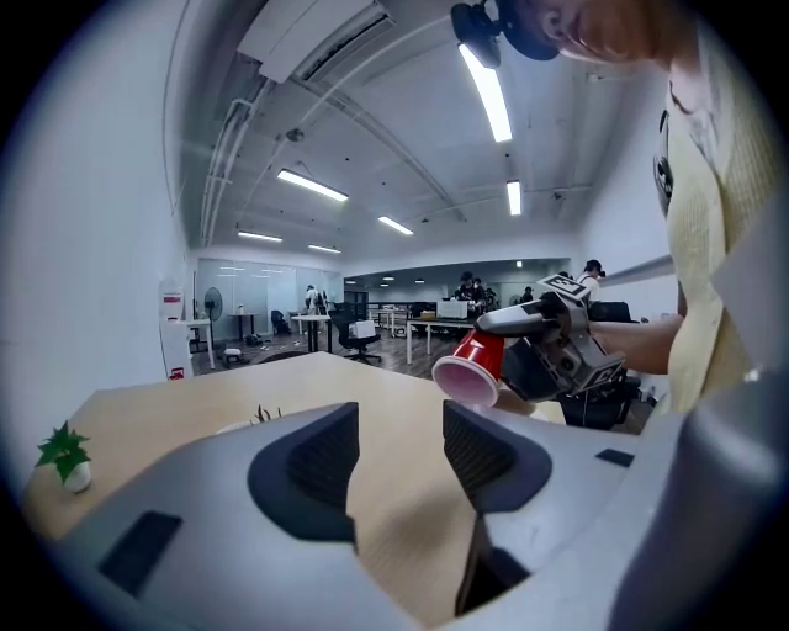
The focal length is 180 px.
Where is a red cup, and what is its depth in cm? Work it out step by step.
Location: (466, 375)
Opposite edges: (435, 362), (499, 370)
Apparent size = √((499 − 435)² + (370 − 362)²) = 64 px
True size ≈ 6.3 cm
Depth = focal length × true size ÷ apparent size = 180 × 6.3 ÷ 64 = 17.7 cm
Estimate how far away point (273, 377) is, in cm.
55.9
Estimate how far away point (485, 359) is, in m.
0.167
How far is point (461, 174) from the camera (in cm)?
289.2
